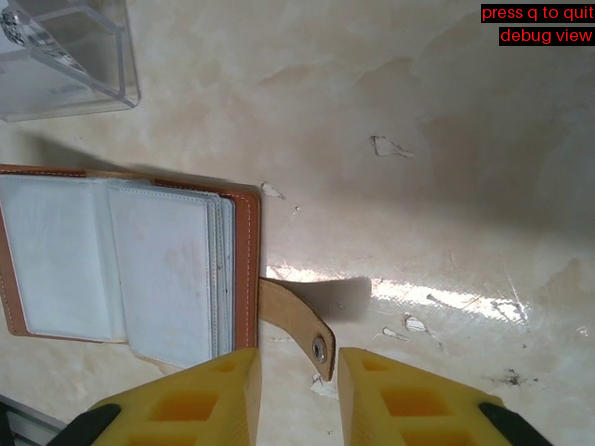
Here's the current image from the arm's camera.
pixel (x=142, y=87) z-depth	170mm
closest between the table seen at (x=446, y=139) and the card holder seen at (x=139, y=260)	the table
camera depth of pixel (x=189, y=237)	169mm
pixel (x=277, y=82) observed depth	145mm
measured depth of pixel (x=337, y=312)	162mm
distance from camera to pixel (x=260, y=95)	149mm
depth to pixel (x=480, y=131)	122mm
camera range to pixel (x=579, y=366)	129mm
